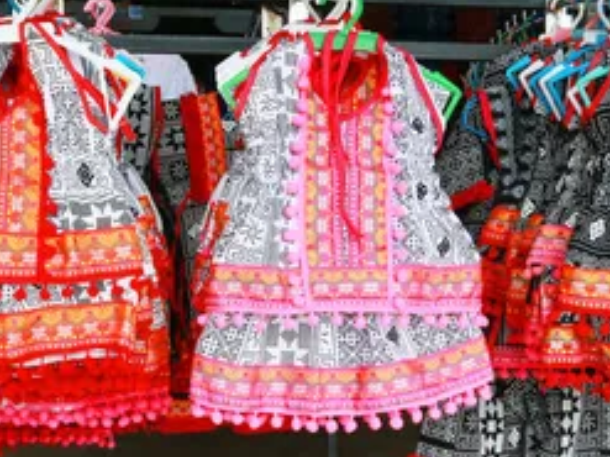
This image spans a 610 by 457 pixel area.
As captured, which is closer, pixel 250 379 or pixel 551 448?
pixel 250 379

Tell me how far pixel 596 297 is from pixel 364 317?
1.63 ft

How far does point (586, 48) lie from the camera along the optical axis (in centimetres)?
272

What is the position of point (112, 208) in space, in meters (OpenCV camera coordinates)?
(-0.34, -0.03, 2.13)

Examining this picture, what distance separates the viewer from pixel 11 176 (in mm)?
2115

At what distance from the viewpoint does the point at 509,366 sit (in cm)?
266

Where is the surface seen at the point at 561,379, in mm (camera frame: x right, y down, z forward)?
(525, 311, 2606)

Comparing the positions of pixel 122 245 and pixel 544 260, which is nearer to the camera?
pixel 122 245

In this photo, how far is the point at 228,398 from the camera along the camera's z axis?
2.17 m

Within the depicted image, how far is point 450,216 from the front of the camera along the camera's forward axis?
240cm

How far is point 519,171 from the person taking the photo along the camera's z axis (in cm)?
276

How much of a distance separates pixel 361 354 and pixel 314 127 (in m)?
0.43

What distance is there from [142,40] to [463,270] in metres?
1.08

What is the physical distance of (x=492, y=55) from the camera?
3.00 meters

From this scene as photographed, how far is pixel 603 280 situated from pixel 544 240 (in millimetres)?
161

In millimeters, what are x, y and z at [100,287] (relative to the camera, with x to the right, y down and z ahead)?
(-350, 101, 2089)

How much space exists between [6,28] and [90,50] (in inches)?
6.2

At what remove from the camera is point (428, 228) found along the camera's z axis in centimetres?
234

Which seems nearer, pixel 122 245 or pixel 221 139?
pixel 122 245

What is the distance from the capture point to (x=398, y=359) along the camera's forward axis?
2.26 m

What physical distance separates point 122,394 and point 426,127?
0.77 meters
